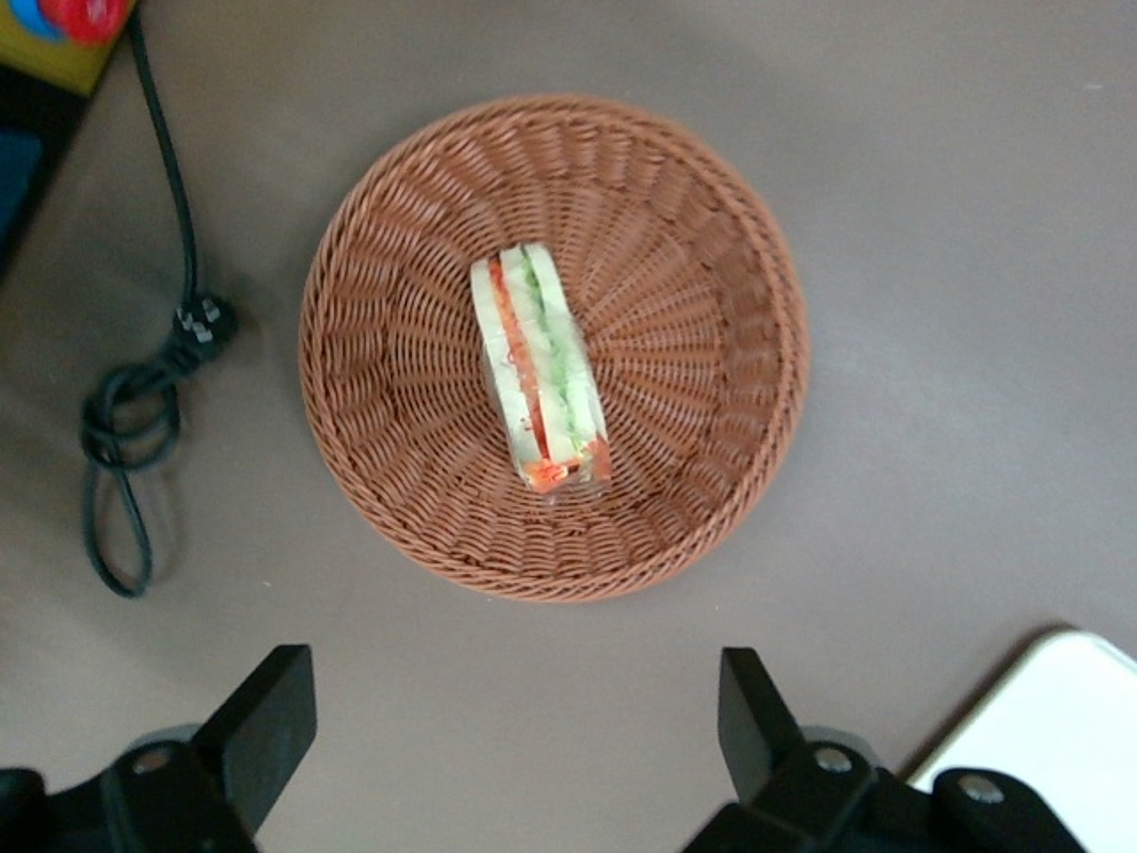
Input: Is the basket more than 210 millimetres in width? (yes/no)
Output: yes
Input: Determine the distance from the basket at (693, 320) to the tray at (1065, 729). Answer in mm.
Output: 400 millimetres
Input: distance from camera to the basket (mm)?
Output: 432 millimetres
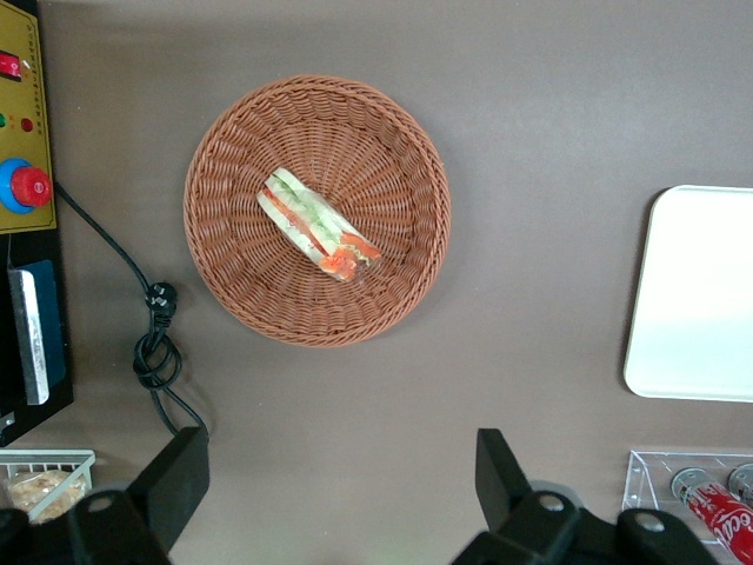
Input: distance from camera to the basket (mm)?
Output: 515 millimetres
